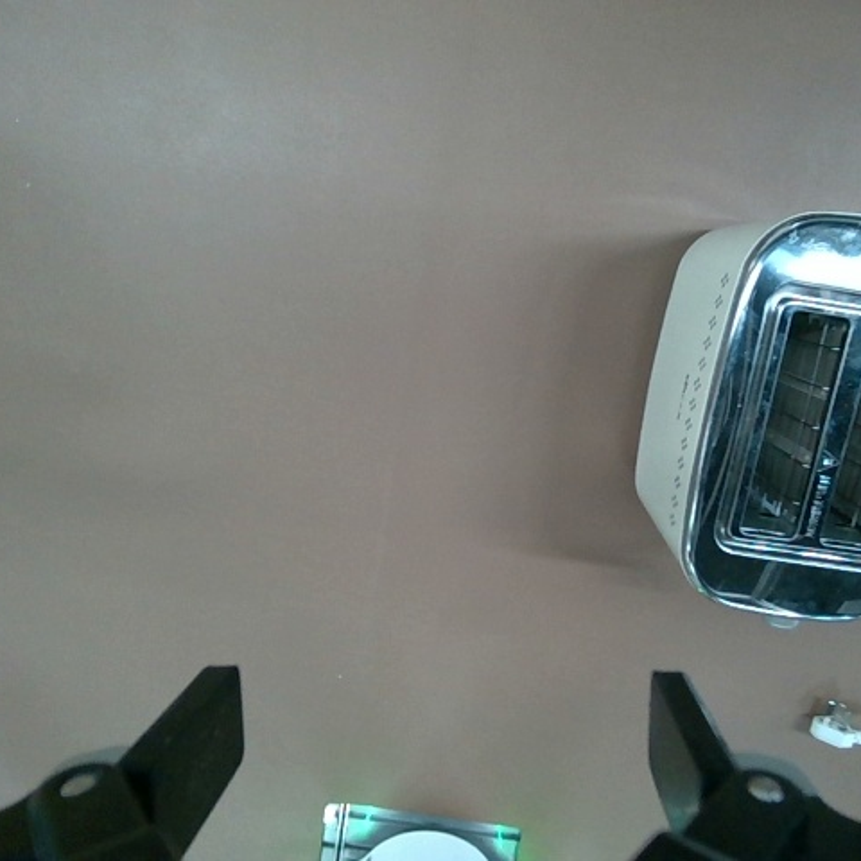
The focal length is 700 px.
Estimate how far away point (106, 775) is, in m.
0.11
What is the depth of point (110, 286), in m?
0.57
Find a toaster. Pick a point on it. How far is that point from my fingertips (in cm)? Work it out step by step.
Where the fingertips would meet: pixel (452, 686), depth ~ 16.4 cm
Toaster: pixel (822, 345), depth ~ 42.2 cm
Forward = object depth - fingertip depth = 42.2 - 16.4 = 25.8 cm
Right of the fingertips ~ 20.9 cm
Down from the fingertips ~ -11.4 cm
Distance = sqrt(forward**2 + right**2 + down**2) = sqrt(25.8**2 + 20.9**2 + (-11.4)**2) = 35.1 cm
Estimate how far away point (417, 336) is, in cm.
57.9
